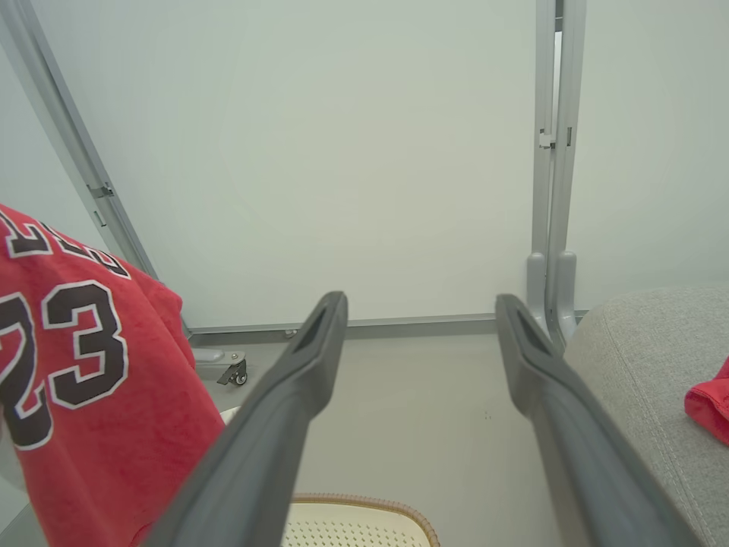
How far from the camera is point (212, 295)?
1030mm

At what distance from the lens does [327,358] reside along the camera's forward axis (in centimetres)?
9.3

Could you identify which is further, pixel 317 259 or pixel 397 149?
pixel 317 259

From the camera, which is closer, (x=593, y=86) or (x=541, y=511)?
(x=541, y=511)

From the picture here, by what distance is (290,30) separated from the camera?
684mm

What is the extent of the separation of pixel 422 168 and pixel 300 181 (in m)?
0.267

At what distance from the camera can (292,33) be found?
68.7 centimetres

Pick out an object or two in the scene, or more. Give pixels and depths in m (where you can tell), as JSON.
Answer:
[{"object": "light-grey seat", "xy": [650, 341], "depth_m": 0.367}, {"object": "jersey", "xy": [57, 365]}]

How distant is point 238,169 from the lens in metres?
0.838

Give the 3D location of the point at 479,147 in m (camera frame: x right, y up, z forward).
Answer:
(0.228, 0.251, 0.715)

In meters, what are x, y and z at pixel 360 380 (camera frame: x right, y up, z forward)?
(-0.008, -0.255, 0.896)

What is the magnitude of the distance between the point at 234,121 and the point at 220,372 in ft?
1.947

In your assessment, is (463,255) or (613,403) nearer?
(613,403)

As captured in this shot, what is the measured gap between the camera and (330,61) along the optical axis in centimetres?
69.8

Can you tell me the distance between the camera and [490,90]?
66.3 centimetres

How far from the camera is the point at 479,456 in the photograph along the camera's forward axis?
65.6cm

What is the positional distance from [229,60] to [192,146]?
0.662 ft

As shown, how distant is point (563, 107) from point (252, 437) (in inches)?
30.47
